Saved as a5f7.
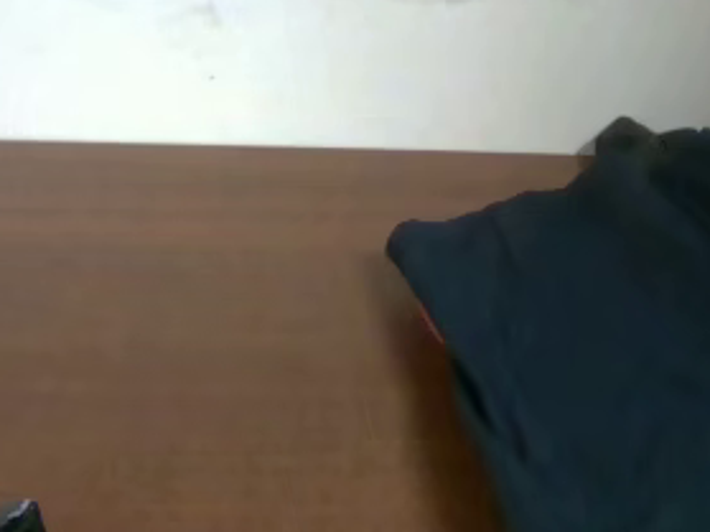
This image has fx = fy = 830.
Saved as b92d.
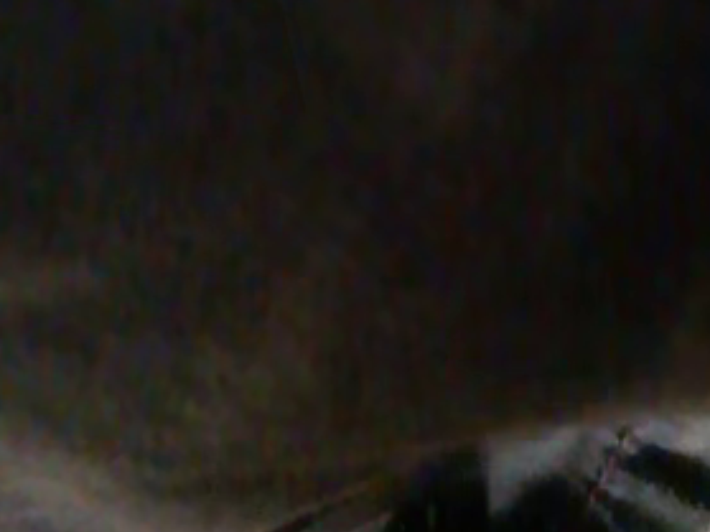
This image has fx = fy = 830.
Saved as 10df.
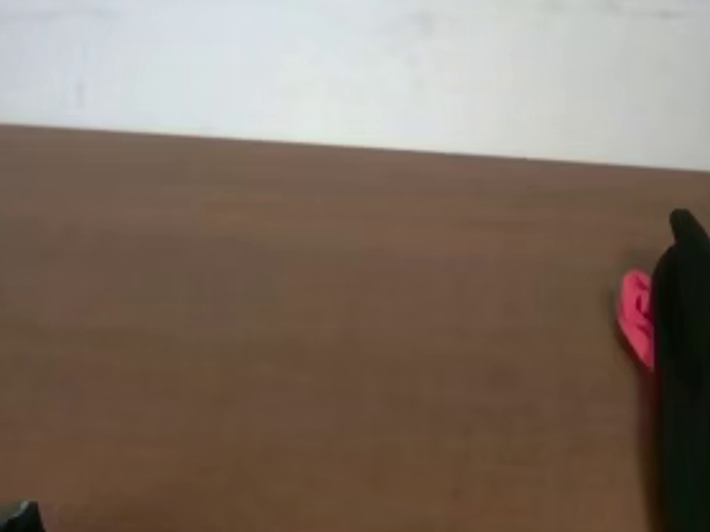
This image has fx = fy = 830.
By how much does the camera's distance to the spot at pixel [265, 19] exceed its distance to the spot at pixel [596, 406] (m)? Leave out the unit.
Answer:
0.230
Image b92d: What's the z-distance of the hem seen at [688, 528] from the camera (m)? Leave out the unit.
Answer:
0.086
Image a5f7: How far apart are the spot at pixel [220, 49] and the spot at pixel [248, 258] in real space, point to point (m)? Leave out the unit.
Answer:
0.184
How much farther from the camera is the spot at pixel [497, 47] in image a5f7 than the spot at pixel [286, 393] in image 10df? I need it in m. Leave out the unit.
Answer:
0.200
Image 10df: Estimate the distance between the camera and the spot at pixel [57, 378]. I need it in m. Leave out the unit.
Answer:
0.406
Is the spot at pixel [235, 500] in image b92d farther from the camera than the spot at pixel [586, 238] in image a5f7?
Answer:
no
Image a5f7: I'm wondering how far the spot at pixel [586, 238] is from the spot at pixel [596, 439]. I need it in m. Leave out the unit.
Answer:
0.146
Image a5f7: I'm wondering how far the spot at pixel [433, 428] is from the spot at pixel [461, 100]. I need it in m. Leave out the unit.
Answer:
0.318
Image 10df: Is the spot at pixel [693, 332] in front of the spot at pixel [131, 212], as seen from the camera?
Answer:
yes
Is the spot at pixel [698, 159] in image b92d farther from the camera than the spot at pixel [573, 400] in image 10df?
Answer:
no
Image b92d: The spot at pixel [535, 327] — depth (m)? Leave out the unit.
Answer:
0.081
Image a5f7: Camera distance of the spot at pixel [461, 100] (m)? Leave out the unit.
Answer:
0.611
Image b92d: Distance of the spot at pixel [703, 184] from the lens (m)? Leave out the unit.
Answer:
0.071
